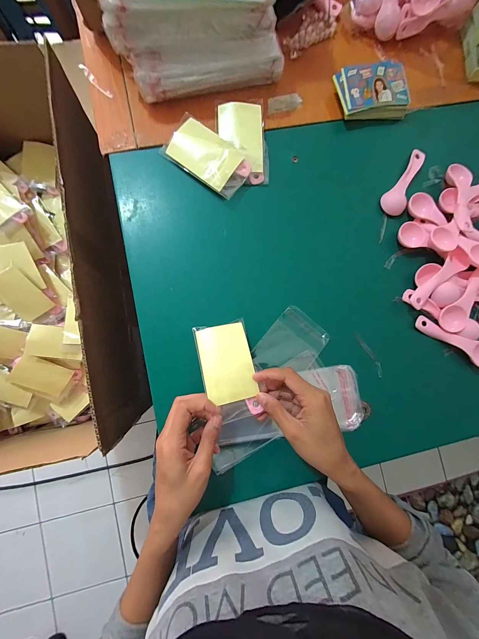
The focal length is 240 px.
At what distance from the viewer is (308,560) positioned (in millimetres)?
203

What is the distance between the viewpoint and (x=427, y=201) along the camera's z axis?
33.1 cm

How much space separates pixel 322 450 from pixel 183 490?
139 millimetres

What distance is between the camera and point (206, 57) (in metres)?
0.30

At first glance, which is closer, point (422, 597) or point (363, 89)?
point (422, 597)

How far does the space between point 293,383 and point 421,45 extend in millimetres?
552

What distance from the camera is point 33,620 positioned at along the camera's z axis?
0.92 metres

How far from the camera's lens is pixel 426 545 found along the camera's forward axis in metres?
0.26

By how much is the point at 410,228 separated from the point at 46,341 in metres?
0.65

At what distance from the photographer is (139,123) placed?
1.084 ft

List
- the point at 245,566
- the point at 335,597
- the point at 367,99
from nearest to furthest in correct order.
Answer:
the point at 335,597 → the point at 245,566 → the point at 367,99

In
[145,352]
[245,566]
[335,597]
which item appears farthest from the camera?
[145,352]

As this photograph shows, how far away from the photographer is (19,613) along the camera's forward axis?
36.33 inches

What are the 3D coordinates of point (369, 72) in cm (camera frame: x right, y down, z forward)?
(18.5, -34.9, 33.7)

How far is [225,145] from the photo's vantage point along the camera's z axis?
314 mm

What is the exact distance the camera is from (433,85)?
0.36 m

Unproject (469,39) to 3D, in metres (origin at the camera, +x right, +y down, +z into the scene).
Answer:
(0.346, -0.421, 0.358)

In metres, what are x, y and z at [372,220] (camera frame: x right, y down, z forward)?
(0.191, -0.143, 0.343)

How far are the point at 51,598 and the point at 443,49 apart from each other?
191.6 centimetres

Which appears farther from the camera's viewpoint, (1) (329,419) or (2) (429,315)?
(2) (429,315)

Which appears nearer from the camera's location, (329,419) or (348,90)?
(329,419)

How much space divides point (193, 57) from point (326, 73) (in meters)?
0.20

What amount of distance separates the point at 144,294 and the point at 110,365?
13.7 cm
